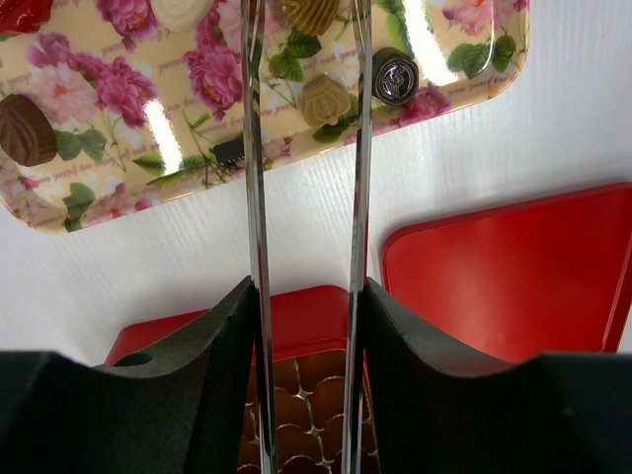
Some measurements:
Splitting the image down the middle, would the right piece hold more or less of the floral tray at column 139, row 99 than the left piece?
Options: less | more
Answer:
less
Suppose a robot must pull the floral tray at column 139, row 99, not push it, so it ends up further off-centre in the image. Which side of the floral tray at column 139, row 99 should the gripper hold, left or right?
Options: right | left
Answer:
left
